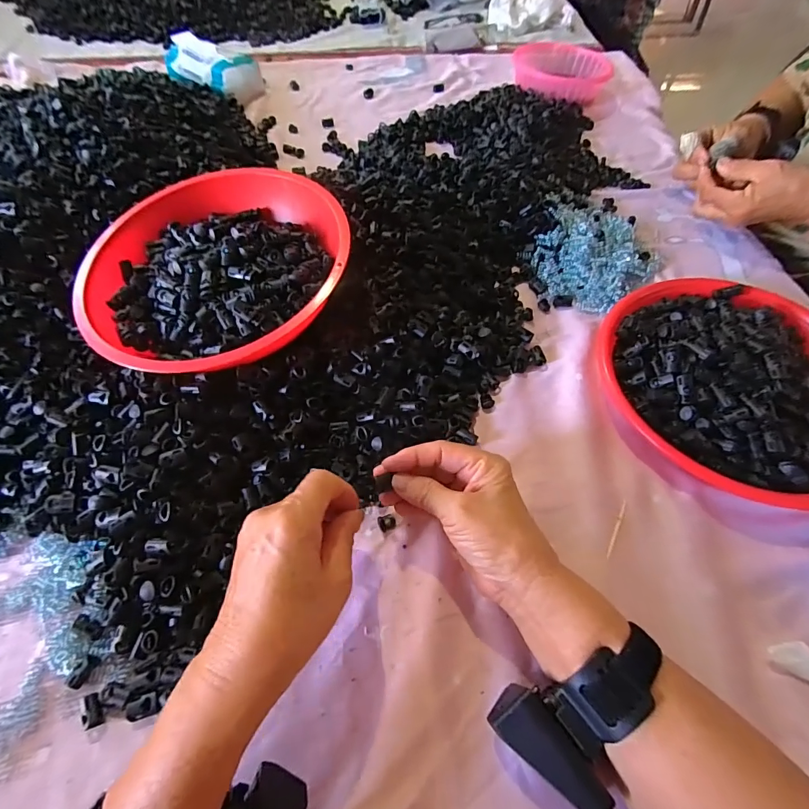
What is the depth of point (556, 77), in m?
0.733
